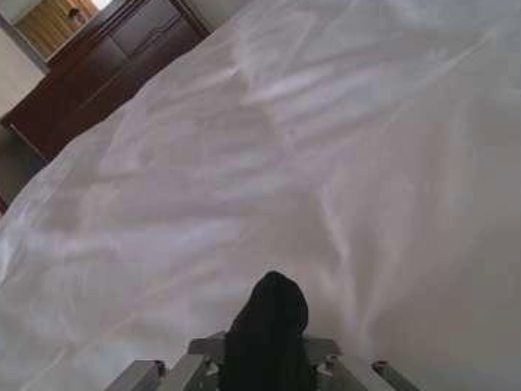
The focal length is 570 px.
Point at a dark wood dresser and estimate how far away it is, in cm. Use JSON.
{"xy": [104, 66], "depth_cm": 297.8}
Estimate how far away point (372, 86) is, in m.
0.39
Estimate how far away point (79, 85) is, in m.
3.01
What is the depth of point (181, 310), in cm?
32.7
